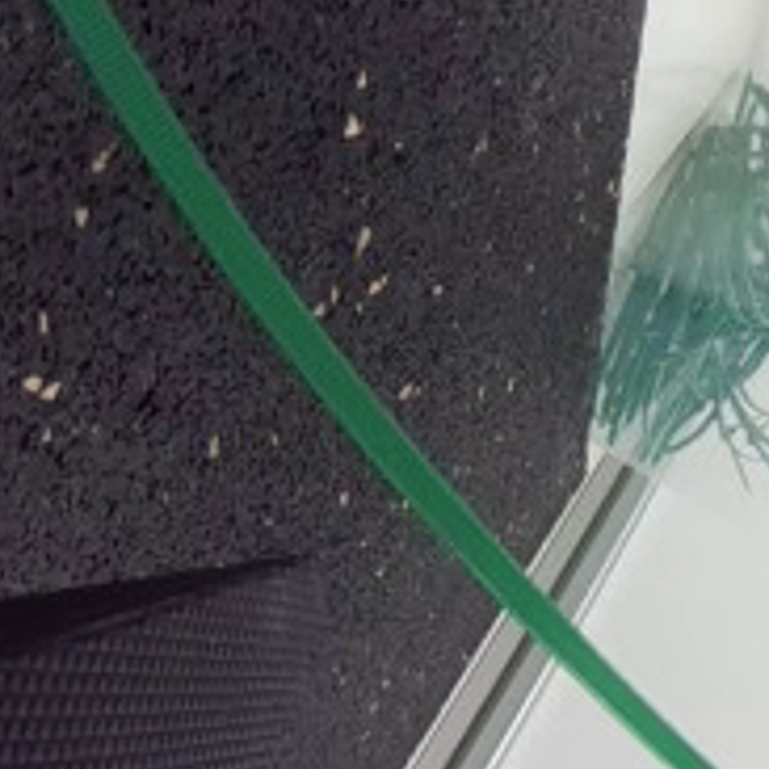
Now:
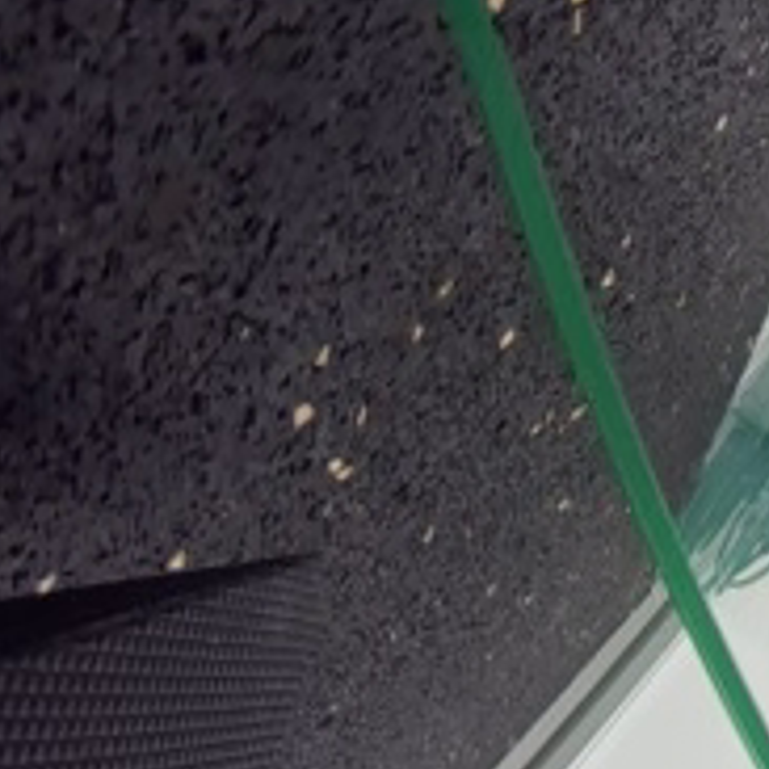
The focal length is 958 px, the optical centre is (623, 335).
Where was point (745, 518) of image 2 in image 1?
[664, 378]
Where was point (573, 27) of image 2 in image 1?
out of view
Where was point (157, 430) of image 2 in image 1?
out of view
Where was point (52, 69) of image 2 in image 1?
out of view
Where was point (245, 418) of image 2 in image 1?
out of view
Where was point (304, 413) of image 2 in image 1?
out of view
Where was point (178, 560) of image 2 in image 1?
out of view
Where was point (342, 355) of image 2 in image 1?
out of view
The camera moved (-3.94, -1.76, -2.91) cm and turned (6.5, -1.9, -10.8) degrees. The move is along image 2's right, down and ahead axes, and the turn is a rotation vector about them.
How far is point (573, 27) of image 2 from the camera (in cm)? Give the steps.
Match in image 1: out of view, so can't triangulate
Estimated depth: about 15.2 cm
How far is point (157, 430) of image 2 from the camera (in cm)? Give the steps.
Match in image 1: out of view, so can't triangulate
Estimated depth: about 11.4 cm
